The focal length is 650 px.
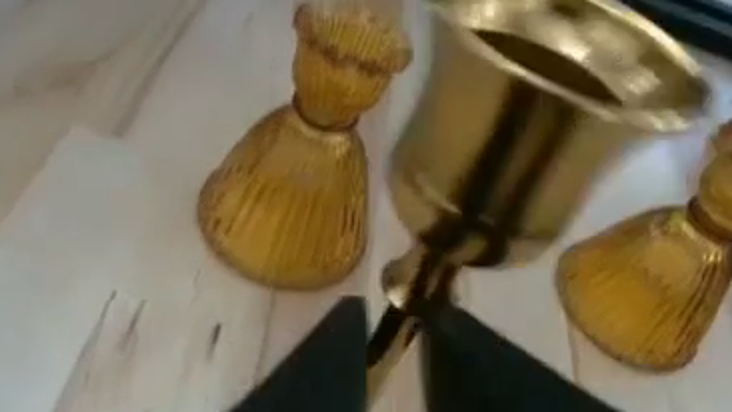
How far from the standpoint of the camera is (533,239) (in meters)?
0.090

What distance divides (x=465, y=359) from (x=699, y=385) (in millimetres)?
260

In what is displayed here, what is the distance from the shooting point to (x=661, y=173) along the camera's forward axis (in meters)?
0.408

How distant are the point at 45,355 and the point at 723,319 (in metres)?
0.310

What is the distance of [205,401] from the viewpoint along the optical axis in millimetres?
210

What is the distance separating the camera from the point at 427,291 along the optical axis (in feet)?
0.321

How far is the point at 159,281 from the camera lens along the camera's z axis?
0.236m

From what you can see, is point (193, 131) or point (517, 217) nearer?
point (517, 217)

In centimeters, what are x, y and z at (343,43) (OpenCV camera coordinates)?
(-0.7, -5.1, 20.4)

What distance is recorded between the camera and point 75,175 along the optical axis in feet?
0.837

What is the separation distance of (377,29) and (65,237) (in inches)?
5.36

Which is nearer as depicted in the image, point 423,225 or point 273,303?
point 423,225

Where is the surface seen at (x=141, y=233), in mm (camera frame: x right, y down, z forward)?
(-88, 11, 248)

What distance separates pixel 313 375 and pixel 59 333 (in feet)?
0.542

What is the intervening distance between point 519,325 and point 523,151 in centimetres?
21.3

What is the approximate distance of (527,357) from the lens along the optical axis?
82 millimetres

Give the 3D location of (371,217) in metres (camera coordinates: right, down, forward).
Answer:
(0.002, 0.005, 0.296)

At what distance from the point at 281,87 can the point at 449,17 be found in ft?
0.874

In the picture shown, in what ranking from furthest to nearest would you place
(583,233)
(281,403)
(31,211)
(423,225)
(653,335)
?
(583,233)
(653,335)
(31,211)
(423,225)
(281,403)

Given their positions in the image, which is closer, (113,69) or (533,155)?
(533,155)

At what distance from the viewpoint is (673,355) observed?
27.9cm

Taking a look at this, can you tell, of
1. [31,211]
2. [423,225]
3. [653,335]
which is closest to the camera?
[423,225]

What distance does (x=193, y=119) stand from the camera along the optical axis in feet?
0.991
